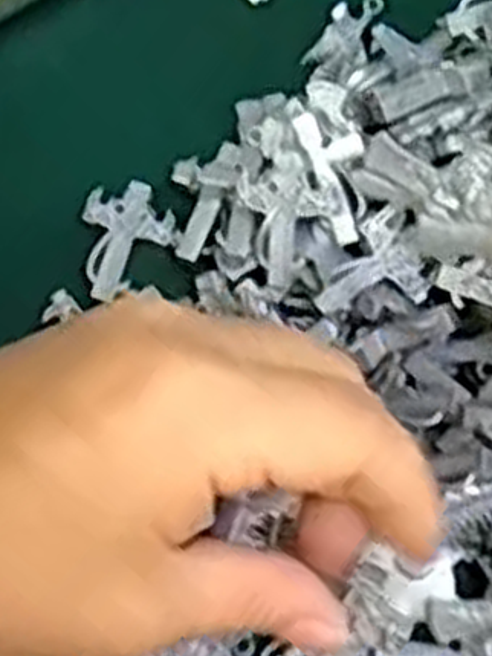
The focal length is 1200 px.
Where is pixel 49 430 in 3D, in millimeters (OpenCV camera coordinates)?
(-35, 18, 216)

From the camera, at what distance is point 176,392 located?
0.215 metres

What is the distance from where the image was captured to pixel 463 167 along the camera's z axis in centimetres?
28.8

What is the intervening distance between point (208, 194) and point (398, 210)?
0.052 metres

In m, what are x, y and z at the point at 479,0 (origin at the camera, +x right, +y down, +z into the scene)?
(0.062, -0.088, 0.323)

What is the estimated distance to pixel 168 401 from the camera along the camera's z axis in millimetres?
214

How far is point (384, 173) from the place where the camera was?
30.2 centimetres

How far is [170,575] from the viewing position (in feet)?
0.761

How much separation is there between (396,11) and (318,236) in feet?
0.261

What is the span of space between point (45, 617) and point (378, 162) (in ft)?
0.466

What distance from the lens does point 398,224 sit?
30.5 cm

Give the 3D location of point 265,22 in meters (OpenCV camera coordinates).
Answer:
(0.006, -0.090, 0.351)

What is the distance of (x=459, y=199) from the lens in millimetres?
291

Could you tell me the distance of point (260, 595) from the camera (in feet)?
0.810

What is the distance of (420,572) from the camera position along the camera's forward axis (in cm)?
30.0
